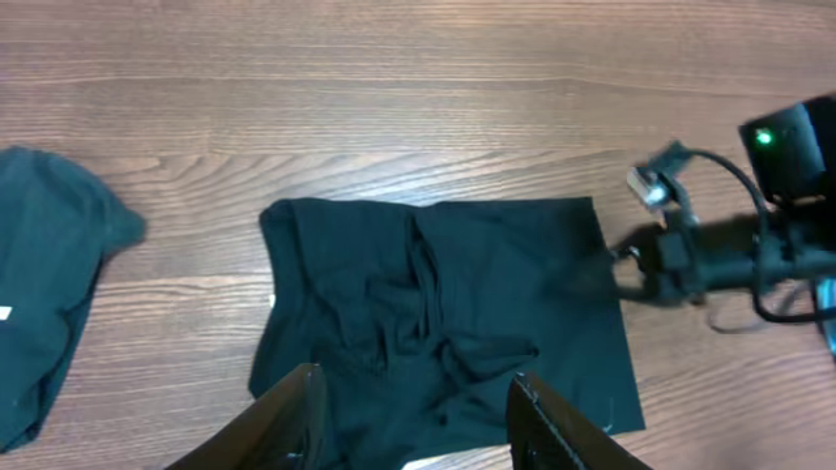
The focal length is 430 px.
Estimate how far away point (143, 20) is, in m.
0.449
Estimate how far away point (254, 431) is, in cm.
6.3
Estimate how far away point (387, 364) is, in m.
0.417
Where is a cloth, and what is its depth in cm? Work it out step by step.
Location: (446, 295)
Opposite edges: (264, 334), (623, 332)
Size in the image = √((623 − 264)² + (334 − 332)²) = 359 px
Physical size ≈ 39.6 cm
Distance = focal length × physical size ÷ size in the image = 430 × 39.6 ÷ 359 = 47.4 cm
